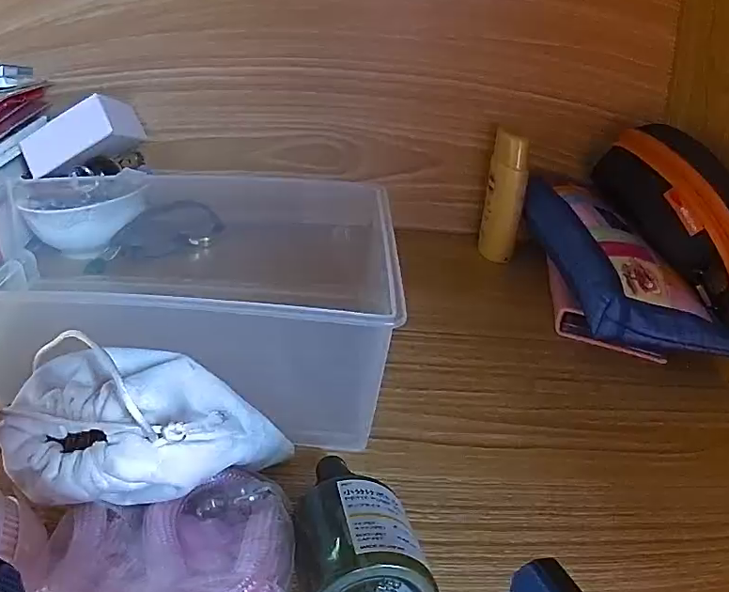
Operator: the camera and the spot at (14, 187) more than 500 millimeters apart? (yes/no)
Robot: No
Operator: How far from the camera would you say the spot at (231, 128) is? No need to be exact.
Robot: Around 438 millimeters
Operator: Check whether the distance from the camera to the spot at (48, 196) exceeds 100 millimeters. (yes/no)
Robot: Yes
